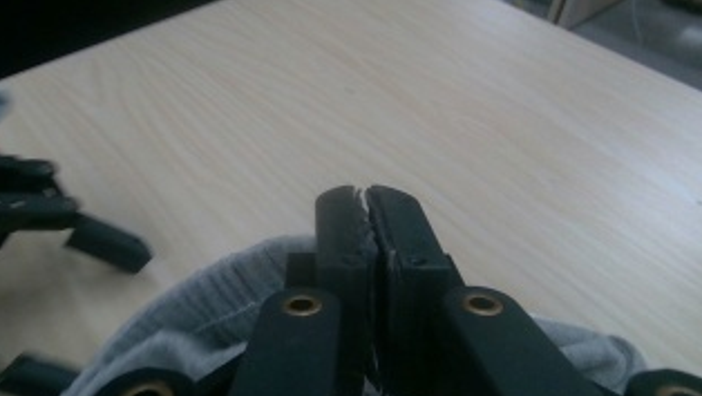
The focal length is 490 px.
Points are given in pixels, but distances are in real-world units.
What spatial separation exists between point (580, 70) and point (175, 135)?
31.6cm

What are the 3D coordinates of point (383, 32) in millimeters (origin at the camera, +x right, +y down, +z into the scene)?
(27, -144, 422)

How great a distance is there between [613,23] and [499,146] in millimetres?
1604

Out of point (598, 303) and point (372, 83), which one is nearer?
point (598, 303)

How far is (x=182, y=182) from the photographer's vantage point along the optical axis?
0.300 metres

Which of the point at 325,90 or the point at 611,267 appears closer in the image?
the point at 611,267

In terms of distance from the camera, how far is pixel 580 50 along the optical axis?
1.368 ft

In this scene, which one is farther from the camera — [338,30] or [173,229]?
[338,30]

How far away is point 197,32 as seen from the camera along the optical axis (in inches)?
16.22

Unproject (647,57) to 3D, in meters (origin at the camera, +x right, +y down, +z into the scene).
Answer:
(0.893, -0.427, 1.524)

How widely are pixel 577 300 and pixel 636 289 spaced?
0.034 metres

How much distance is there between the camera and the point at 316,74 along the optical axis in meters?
0.378

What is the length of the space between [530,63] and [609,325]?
22.8 cm

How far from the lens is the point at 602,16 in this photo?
5.470 ft

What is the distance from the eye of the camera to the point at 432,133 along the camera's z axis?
340mm

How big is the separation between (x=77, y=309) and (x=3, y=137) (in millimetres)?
163

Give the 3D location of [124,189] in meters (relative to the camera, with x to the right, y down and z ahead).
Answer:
(-0.142, -0.006, 0.294)

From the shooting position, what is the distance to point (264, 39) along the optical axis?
0.409m

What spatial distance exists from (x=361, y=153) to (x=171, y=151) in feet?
0.417

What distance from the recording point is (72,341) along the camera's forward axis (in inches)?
9.03

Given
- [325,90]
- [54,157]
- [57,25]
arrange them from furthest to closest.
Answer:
1. [57,25]
2. [325,90]
3. [54,157]

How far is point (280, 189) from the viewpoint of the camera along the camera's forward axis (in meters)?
0.300

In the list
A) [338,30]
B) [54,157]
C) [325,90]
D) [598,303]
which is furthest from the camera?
[338,30]
